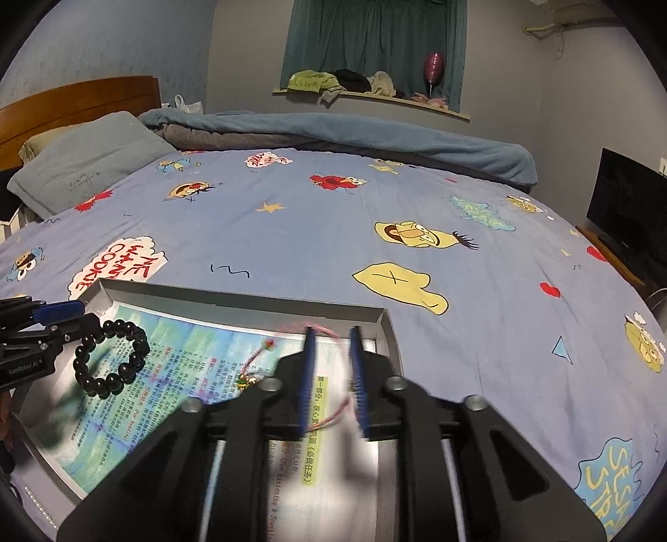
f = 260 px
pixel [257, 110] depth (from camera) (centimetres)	179.5
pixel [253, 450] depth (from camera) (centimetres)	5.1
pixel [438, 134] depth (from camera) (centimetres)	83.2
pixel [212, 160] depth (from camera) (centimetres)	71.5
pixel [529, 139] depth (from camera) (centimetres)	149.4
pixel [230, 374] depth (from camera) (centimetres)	16.3
